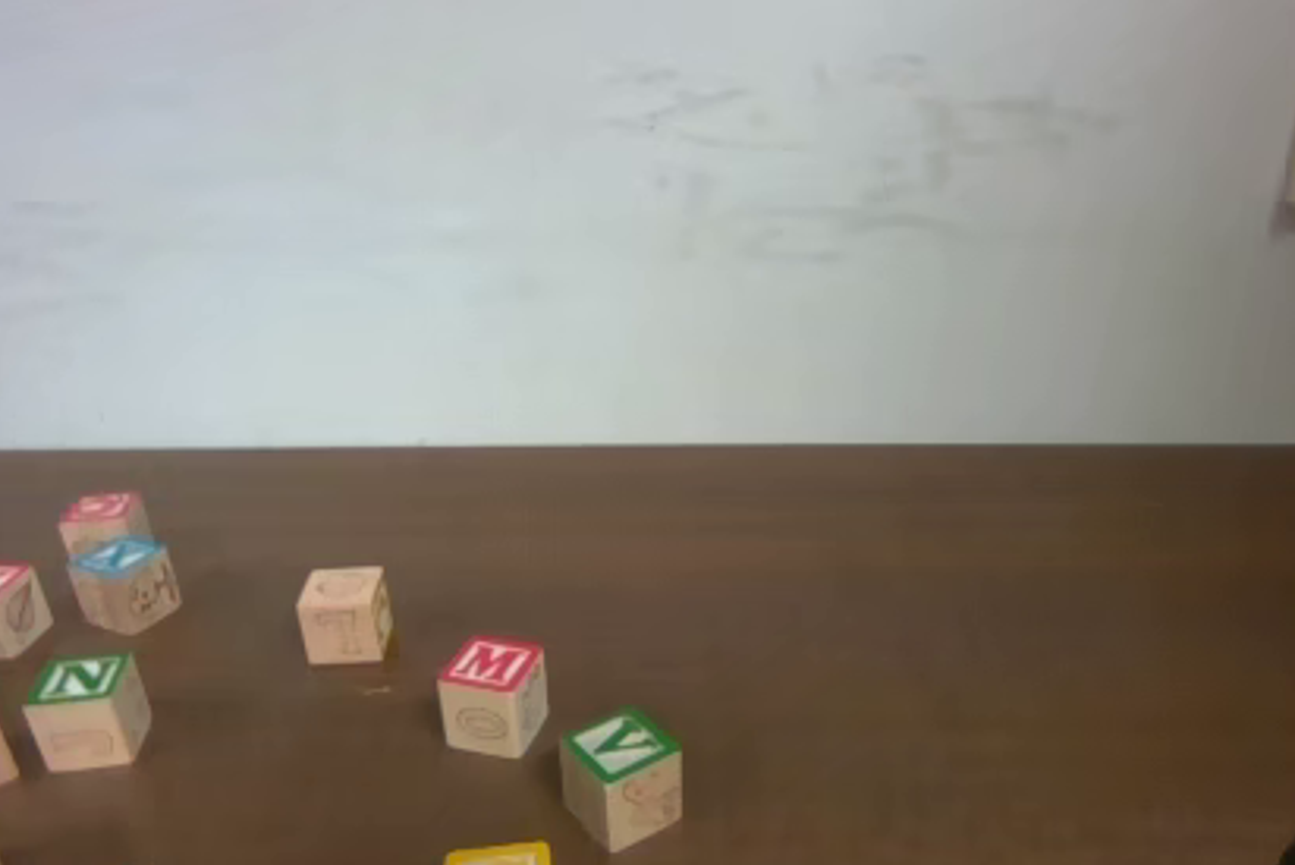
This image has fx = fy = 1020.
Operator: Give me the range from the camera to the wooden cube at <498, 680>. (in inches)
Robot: It's roughly 14.5 in from the lens.
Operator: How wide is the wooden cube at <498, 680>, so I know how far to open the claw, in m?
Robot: Probably around 0.038 m.
